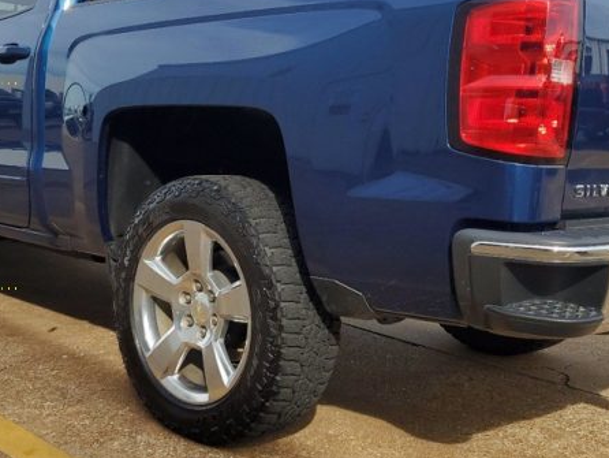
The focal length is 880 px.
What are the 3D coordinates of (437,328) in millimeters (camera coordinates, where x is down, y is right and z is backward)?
(507, 676, -4528)

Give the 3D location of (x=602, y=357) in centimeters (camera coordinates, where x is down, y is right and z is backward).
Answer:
(58, 135, -405)

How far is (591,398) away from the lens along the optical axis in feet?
11.3

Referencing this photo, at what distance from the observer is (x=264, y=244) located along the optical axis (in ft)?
8.41

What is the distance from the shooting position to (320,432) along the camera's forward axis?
2.95 metres

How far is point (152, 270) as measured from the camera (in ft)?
9.50

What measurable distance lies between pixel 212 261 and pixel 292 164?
49 centimetres

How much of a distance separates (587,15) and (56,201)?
207cm

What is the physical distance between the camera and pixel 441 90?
2.18 metres

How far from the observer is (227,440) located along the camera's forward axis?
106 inches

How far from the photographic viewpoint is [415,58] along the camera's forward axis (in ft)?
7.27

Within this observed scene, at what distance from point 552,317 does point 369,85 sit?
0.74 meters

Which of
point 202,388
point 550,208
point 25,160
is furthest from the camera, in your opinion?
point 25,160

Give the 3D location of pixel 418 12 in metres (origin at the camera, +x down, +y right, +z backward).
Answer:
(-0.54, 0.29, -2.22)

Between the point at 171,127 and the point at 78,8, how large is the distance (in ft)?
1.98

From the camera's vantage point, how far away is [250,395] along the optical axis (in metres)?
2.58

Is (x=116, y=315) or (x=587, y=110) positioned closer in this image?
(x=587, y=110)

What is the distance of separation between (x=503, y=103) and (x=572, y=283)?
46 centimetres

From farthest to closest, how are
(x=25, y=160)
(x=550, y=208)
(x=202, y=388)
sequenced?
(x=25, y=160) → (x=202, y=388) → (x=550, y=208)

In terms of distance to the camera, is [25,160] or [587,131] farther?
[25,160]

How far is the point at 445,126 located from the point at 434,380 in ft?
5.49

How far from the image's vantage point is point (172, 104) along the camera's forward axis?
2.83m

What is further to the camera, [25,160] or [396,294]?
[25,160]
